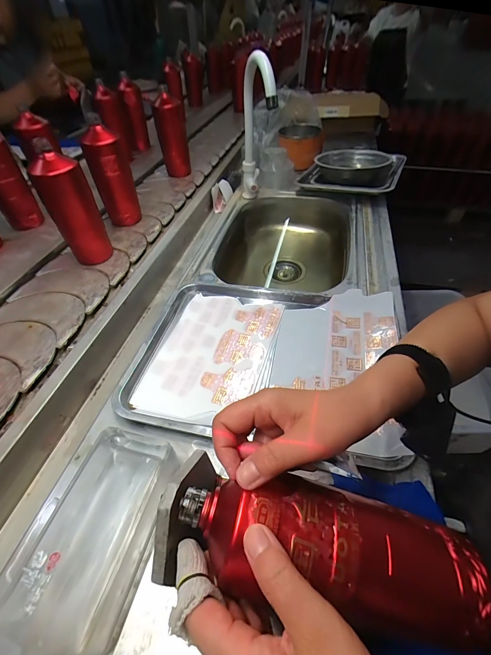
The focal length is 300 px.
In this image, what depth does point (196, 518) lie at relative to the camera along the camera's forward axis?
0.22m

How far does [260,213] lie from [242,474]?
82.4cm

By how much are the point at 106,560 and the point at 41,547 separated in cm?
6.4

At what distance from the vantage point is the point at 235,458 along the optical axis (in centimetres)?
22.4

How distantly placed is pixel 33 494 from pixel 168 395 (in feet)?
0.67

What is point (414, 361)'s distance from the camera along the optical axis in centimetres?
27.9

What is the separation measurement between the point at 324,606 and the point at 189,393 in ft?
0.97

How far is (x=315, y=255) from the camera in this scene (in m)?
0.79

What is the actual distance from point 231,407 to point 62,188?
515mm

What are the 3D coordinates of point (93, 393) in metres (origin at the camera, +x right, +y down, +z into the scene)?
(-0.243, 0.106, 0.476)

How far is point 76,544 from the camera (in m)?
0.27

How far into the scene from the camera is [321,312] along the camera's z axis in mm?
516

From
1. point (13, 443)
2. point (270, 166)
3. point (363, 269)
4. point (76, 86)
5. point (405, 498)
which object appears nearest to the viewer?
point (405, 498)

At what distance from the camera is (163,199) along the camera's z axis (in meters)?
0.82

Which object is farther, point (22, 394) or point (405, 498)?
point (22, 394)

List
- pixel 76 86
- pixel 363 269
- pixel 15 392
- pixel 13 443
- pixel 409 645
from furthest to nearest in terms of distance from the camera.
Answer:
pixel 76 86
pixel 363 269
pixel 15 392
pixel 13 443
pixel 409 645

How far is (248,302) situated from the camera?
55.3cm

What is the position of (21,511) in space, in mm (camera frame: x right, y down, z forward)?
(-279, 229, 370)

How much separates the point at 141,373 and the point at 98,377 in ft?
0.28

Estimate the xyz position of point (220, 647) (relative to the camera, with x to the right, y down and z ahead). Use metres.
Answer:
(-0.013, 0.172, 0.160)

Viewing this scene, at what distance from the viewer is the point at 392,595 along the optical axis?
0.20m
